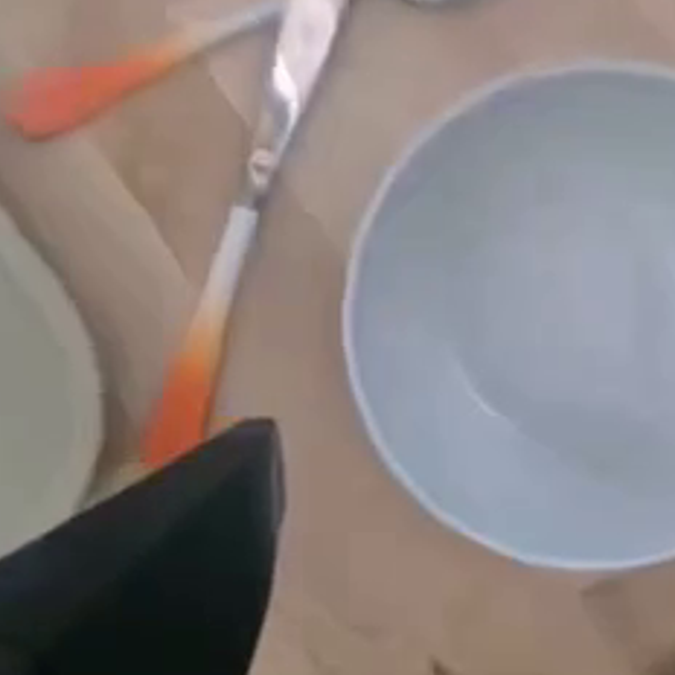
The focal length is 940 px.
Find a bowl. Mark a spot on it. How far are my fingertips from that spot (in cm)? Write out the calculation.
Where the fingertips would meet: pixel (529, 465), depth ≈ 10.9 cm
Bowl: pixel (597, 350), depth ≈ 33.3 cm
Ahead = object depth - fingertip depth = 33.3 - 10.9 = 22.4 cm
Right of the fingertips ≈ 4.6 cm
Down from the fingertips ≈ -0.2 cm
Total distance = √(ahead² + right² + down²) = √(22.4² + 4.6² + (-0.2)²) = 22.9 cm
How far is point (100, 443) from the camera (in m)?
0.331
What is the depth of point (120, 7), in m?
0.333
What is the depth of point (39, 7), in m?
0.330
